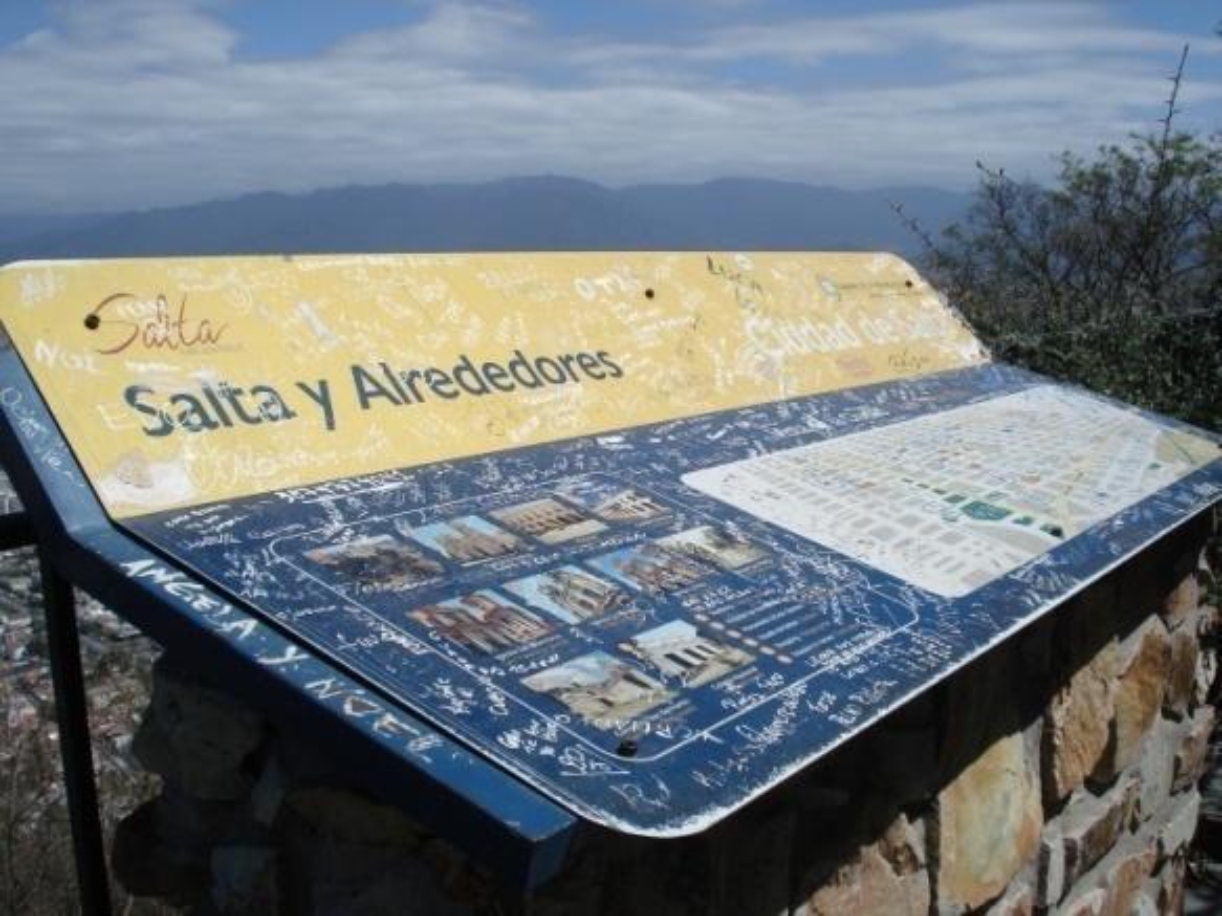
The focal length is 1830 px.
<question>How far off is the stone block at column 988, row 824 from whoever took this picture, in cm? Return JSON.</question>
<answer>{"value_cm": 212.3}</answer>
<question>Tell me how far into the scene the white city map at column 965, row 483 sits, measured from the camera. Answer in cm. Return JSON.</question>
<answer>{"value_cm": 215.6}</answer>
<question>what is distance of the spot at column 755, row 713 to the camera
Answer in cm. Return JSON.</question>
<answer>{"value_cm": 157.4}</answer>
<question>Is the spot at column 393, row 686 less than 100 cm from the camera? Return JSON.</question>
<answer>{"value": false}</answer>
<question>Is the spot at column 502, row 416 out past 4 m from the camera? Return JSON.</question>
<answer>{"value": false}</answer>
